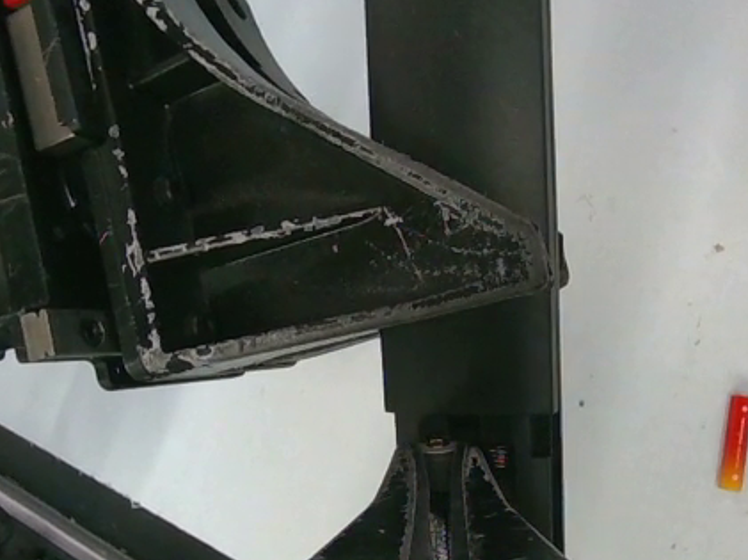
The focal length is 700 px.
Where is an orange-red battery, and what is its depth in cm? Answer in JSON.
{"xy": [731, 477], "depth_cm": 31.1}
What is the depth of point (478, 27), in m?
0.145
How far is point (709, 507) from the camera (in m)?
0.320
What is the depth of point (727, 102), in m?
0.348
